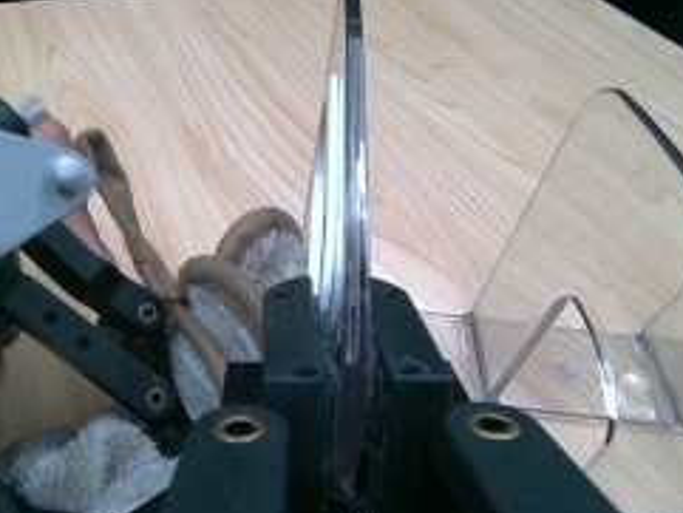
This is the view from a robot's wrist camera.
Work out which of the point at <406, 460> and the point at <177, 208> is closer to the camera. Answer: Pretty sure it's the point at <406, 460>.
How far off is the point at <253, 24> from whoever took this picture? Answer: It's about 44.4 cm away.
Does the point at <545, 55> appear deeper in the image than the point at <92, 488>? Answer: Yes
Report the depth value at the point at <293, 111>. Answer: The depth is 37.4 cm.
